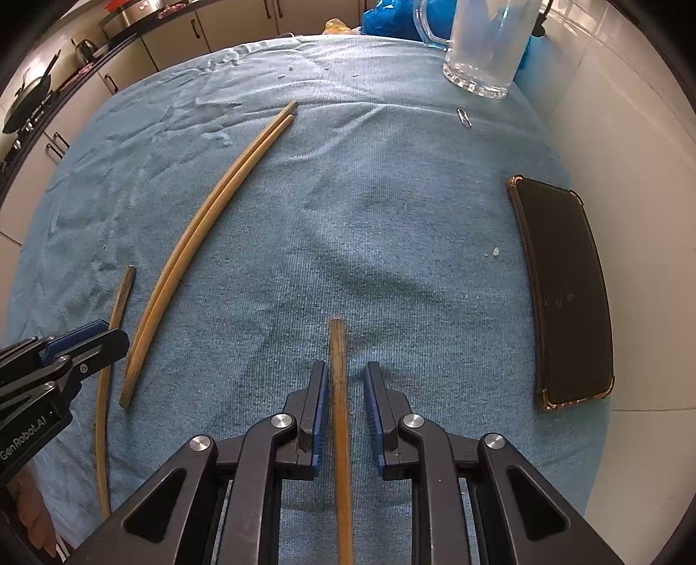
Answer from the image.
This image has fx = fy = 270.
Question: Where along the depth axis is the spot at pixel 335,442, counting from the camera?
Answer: 11.6 cm.

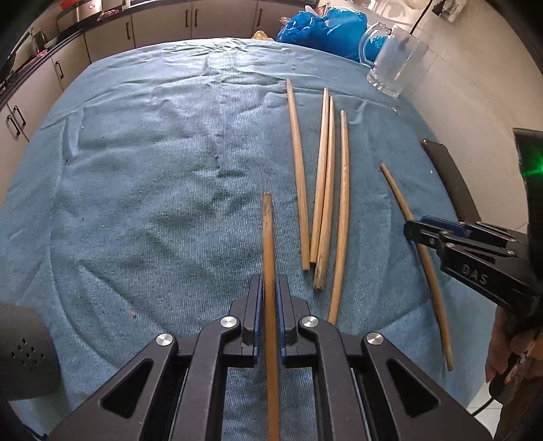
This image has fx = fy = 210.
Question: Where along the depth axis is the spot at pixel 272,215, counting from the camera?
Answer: 14.9 cm.

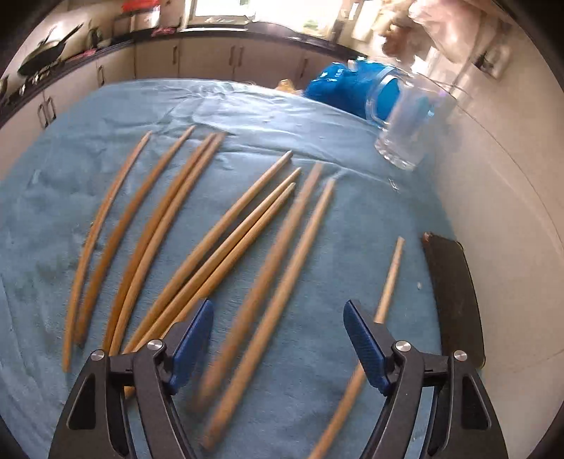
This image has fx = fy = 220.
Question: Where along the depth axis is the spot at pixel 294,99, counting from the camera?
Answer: 31.8 cm.

